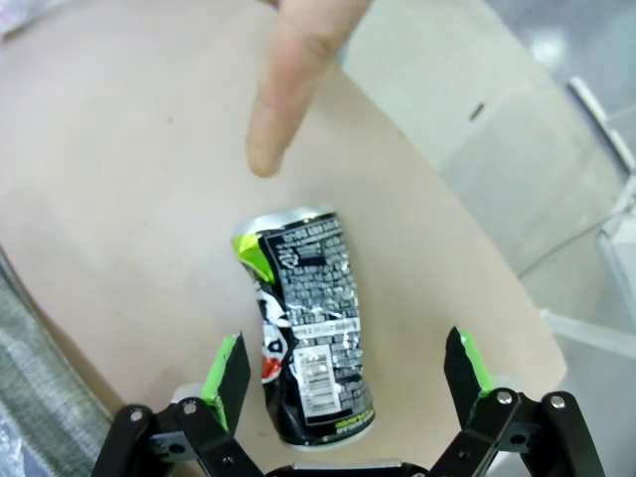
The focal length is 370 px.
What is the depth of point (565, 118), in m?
1.12
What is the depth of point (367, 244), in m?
0.20
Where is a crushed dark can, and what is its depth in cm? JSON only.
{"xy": [292, 250], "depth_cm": 15.5}
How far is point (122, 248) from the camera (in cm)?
19.3
